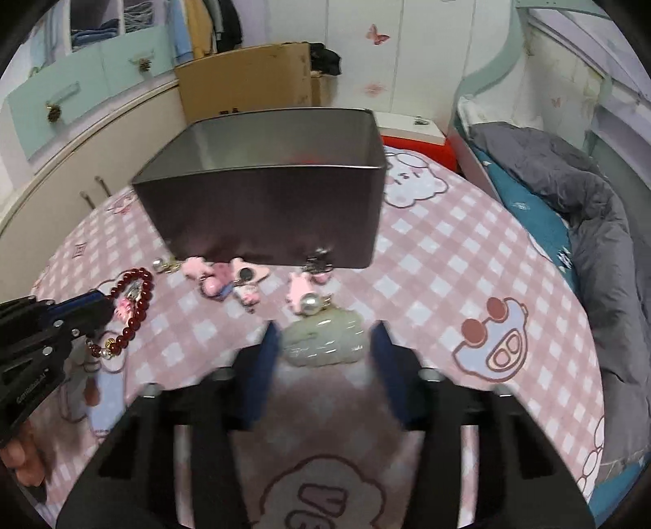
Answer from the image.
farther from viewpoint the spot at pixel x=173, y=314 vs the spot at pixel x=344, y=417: the spot at pixel x=173, y=314
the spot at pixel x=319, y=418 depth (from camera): 99 millimetres
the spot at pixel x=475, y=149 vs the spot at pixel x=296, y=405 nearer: the spot at pixel x=296, y=405
